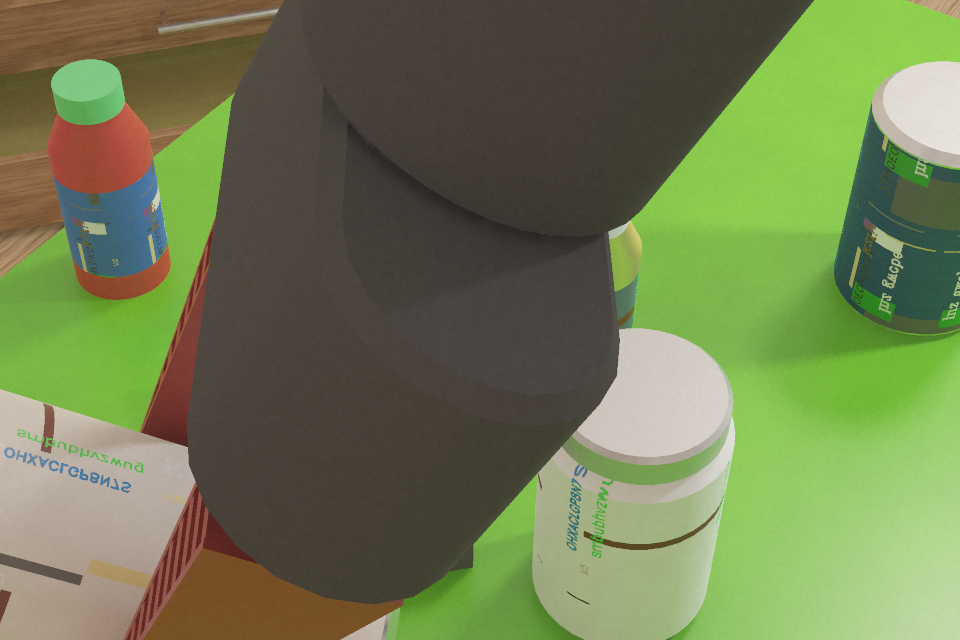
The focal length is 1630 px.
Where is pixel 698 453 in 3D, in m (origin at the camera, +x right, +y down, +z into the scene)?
(0.076, 0.046, 0.567)

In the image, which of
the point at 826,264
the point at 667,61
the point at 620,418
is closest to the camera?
the point at 667,61

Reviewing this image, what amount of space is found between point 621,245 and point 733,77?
446 mm

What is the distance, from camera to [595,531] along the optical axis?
0.59 metres

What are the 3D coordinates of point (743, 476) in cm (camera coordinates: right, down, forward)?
(11.4, 6.8, 70.8)

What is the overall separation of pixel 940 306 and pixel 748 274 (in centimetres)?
9.5

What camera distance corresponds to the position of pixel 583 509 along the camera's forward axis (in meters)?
0.59

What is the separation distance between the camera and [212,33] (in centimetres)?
180.3

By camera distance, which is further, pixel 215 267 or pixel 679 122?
pixel 215 267

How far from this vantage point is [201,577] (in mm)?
290

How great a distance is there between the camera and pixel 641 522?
1.910 feet

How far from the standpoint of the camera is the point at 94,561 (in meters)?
0.36

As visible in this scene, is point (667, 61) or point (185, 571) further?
point (185, 571)

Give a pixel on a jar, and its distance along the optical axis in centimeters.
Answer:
(637, 496), 57.4 centimeters

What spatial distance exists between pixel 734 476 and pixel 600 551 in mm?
129

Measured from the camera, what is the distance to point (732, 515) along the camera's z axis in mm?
693

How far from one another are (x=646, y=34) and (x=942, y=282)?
1.757 feet

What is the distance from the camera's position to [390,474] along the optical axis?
251mm
